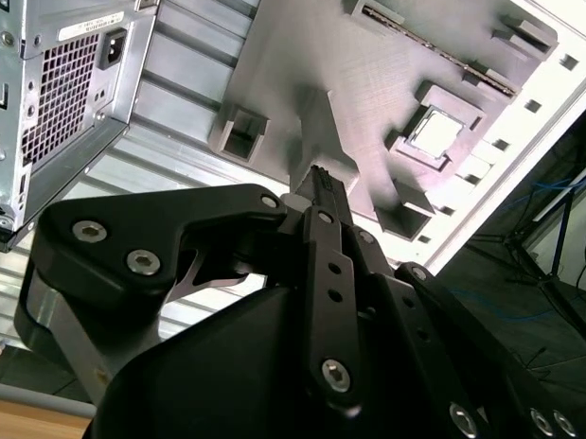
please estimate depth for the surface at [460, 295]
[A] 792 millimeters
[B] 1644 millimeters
[B] 1644 millimeters
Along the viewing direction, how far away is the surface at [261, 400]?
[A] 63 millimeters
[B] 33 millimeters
[A] 63 millimeters
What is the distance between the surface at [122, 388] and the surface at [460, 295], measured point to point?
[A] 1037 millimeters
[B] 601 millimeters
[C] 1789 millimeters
[C] 1789 millimeters
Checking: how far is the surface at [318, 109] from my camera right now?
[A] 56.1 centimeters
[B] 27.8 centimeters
[B] 27.8 centimeters
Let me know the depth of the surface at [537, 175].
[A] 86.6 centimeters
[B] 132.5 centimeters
[B] 132.5 centimeters
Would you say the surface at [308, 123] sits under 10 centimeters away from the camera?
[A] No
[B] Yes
[A] No
